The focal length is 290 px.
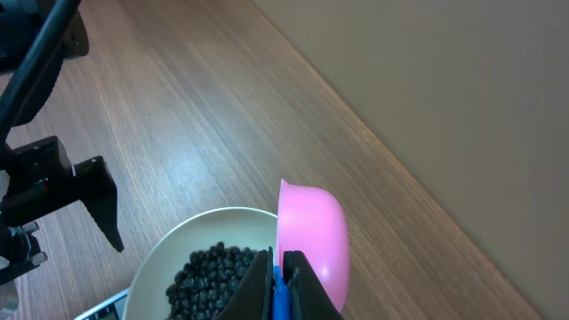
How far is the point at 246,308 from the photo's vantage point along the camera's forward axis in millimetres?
59

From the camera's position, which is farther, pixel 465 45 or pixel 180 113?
pixel 180 113

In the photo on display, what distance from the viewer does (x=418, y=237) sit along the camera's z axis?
1.303 ft

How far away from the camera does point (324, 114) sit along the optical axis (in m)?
0.500

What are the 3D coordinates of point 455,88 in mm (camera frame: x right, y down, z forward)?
(219, -89, 361)

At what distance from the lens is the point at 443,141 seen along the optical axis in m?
0.401

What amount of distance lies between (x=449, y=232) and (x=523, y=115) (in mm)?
182

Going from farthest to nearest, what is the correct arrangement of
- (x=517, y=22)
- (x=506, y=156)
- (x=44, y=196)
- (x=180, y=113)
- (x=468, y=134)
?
(x=180, y=113)
(x=468, y=134)
(x=506, y=156)
(x=517, y=22)
(x=44, y=196)

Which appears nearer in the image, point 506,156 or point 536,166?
point 536,166

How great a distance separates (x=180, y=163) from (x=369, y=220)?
27.5 centimetres

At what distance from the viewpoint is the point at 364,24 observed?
43.7 cm

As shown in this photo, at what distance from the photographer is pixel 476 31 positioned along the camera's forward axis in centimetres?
31.9

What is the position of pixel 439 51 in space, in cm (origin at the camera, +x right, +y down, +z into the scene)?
(19.9, -13.7, 36.1)

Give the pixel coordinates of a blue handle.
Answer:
[279, 286]

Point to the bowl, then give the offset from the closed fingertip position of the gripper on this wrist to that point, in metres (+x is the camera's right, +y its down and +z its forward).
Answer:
(156, 258), offset (-0.107, 0.049, 0.149)

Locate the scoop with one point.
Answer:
[311,233]

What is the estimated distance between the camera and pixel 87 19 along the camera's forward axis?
54.1 cm

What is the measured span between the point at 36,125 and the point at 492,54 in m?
0.588

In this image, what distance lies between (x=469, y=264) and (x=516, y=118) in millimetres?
200

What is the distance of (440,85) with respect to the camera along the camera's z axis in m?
0.376
